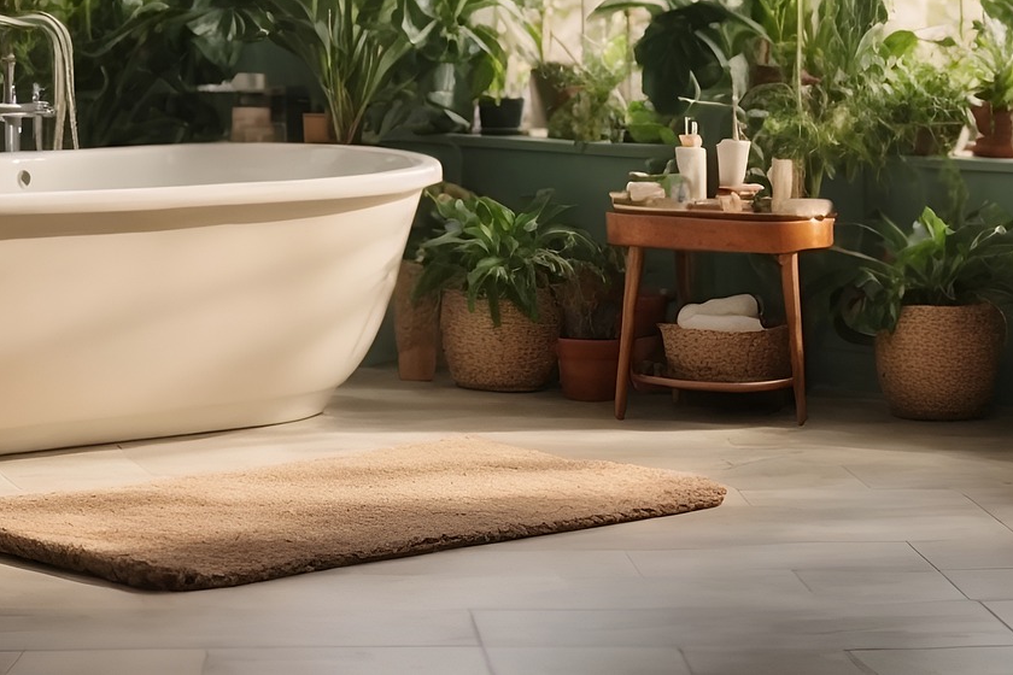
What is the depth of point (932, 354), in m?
5.457
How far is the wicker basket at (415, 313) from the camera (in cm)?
620.3
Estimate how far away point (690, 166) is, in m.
5.617
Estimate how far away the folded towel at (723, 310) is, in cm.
568.4
